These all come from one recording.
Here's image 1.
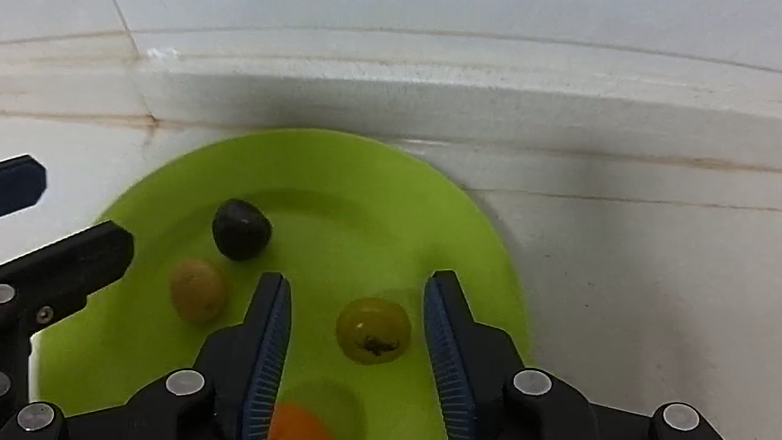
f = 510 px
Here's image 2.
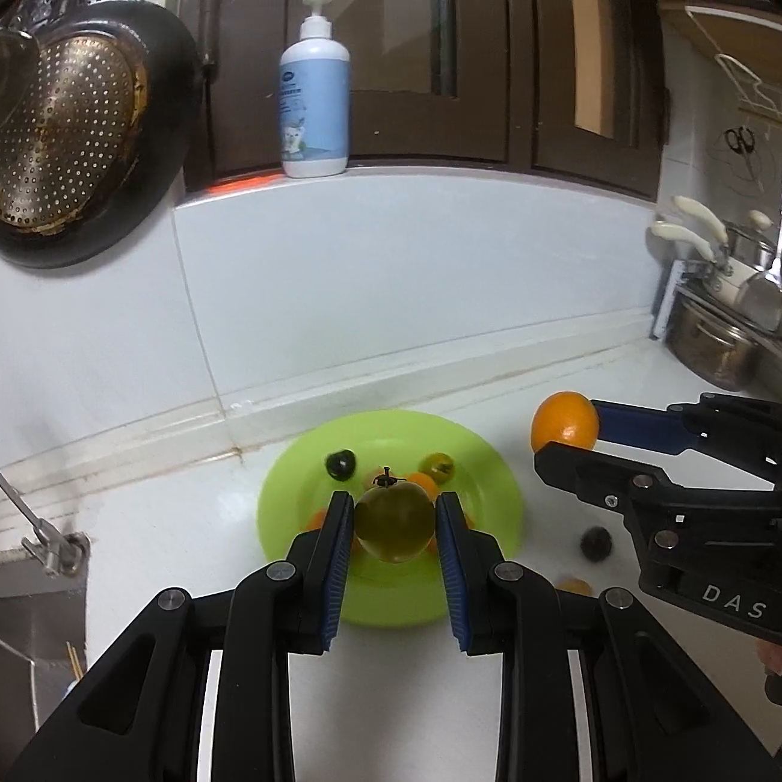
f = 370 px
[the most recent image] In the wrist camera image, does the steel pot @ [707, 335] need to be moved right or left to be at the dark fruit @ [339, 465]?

left

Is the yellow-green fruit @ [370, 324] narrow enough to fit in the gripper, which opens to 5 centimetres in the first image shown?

yes

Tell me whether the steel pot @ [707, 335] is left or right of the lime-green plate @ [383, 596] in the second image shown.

right

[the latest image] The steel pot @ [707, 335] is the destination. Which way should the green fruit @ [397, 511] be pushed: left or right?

right

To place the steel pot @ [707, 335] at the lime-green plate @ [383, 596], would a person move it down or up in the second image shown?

down

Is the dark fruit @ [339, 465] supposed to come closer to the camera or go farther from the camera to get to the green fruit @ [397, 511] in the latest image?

closer

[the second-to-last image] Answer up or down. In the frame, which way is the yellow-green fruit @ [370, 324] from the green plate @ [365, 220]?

down

